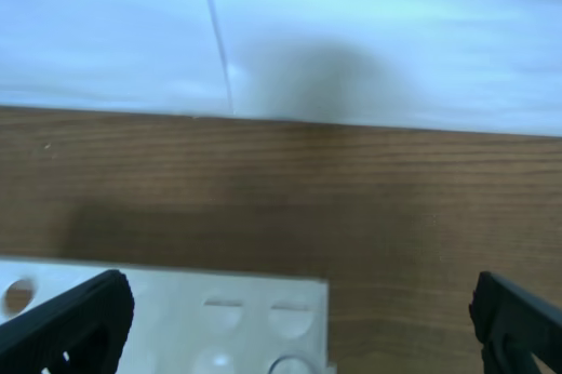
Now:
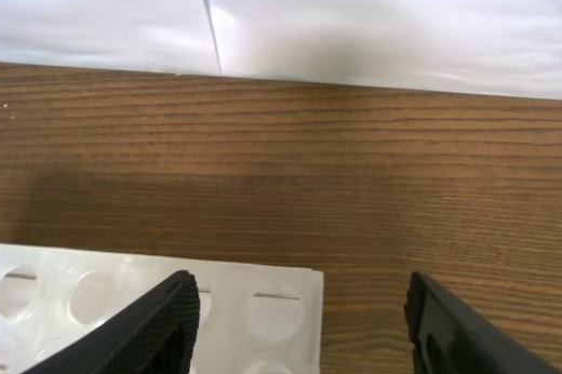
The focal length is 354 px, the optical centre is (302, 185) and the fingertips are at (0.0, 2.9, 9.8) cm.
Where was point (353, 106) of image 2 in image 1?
[347, 143]
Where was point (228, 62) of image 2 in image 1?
[239, 106]
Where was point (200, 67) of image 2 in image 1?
[214, 111]
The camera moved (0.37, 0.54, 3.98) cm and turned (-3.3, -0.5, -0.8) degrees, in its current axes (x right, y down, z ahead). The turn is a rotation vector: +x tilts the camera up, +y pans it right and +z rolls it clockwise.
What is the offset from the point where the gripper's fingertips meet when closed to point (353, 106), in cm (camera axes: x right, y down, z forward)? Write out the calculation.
In image 1: (347, 143)
Lens distortion: small
Corrected for the turn = (347, 143) rotated by (3.3, 0.5, 0.8) degrees = (351, 123)
Parallax in y = 123 - 106 = 17 px
Pixels from centre = 123 - 185 = -62 px
Depth = (focal length * move down - pixels from centre * move ahead) / parallax = (354 * 0.54 - (-62) * 3.98) / 17 = (191.16 - (-246.76)) / 17 = 437.92 / 17 = 25.8 cm
Right of the camera = (x - centre x) * depth / focal length = (353 - 302) * 25.8 / 354 = 3.7 cm
Down from the camera = (y - centre y) * depth / focal length = (106 - 185) * 25.8 / 354 = -5.8 cm
From the fingertips = (right, down, depth) - fingertips = (3.7, -5.8, 25.8) - (0.0, 2.9, 9.8) = (3.7, -8.7, 16.0) cm
Between the fingers? no
